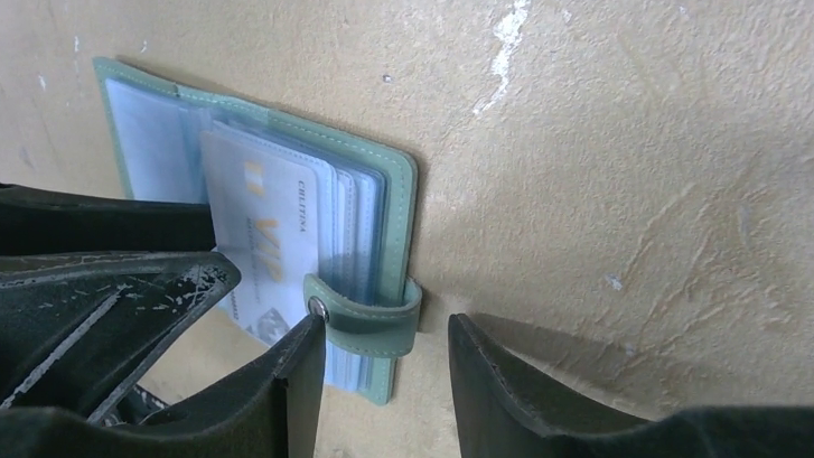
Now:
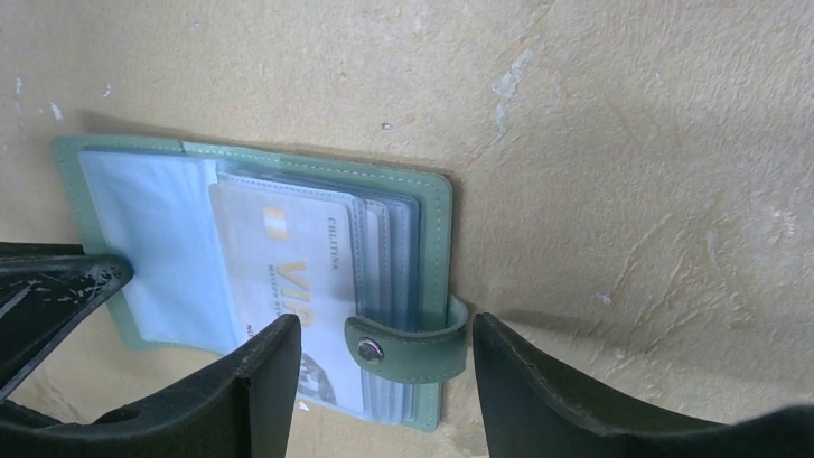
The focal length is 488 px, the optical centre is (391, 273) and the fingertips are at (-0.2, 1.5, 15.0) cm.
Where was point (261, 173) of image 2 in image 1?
[250, 126]
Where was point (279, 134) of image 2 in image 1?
[288, 89]
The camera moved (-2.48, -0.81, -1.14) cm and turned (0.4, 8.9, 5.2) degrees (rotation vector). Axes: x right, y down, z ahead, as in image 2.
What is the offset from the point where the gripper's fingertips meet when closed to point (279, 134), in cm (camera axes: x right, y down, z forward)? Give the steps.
In image 1: (288, 89)
Lens distortion: small
Without the rotation = (288, 89) rotated by (-0.4, -8.9, -5.2) degrees = (189, 98)
Shift in x = 189 − 279 = -90 px
Pixels from centre = 189 − 391 = -202 px
Depth = (focal length × move right − pixels from centre × move ahead) / shift = (488 × (-2.48) − (-202) × (-1.14)) / (-90) = (-1210.24 − 230.28) / (-90) = -1440.52 / (-90) = 16.0 cm
Right of the camera = (x − centre x) × depth / focal length = (279 − 391) × 16.0 / 488 = -3.7 cm
Down from the camera = (y − centre y) × depth / focal length = (134 − 273) × 16.0 / 488 = -4.6 cm
From the fingertips = (right, down, depth) − fingertips = (-3.7, -4.6, 16.0) − (-0.2, 1.5, 15.0) = (-3.5, -6.1, 1.0) cm
Would the fingertips close on that exact spot? no
